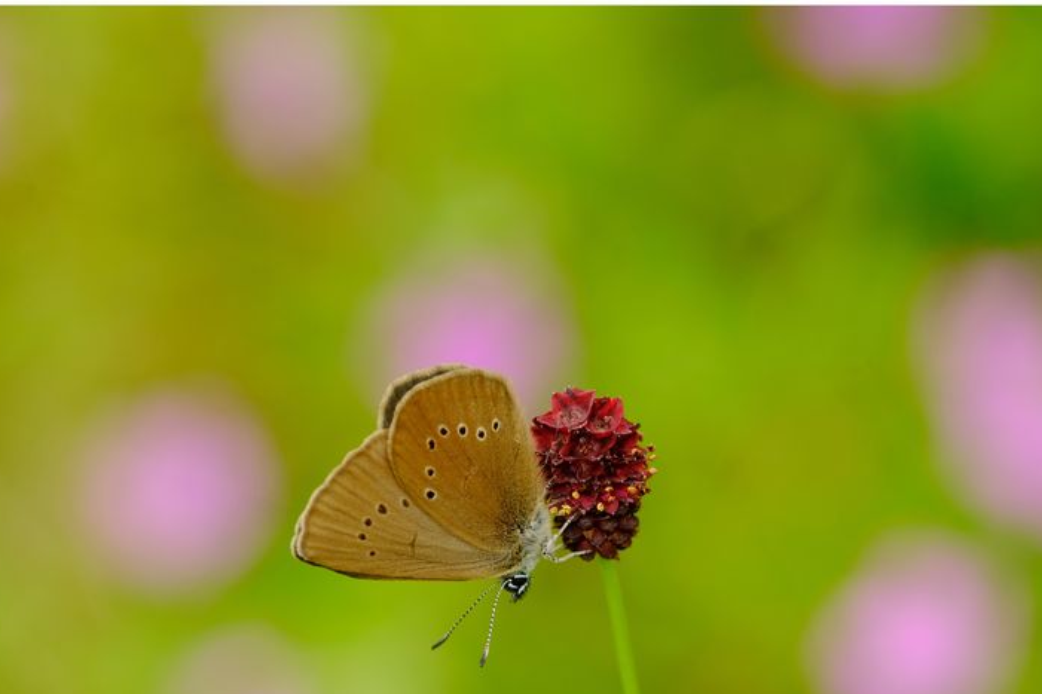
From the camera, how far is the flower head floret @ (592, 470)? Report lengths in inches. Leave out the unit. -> 6.4
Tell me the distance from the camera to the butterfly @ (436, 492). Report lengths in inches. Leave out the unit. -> 7.1
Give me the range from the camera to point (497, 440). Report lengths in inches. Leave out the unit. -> 7.1
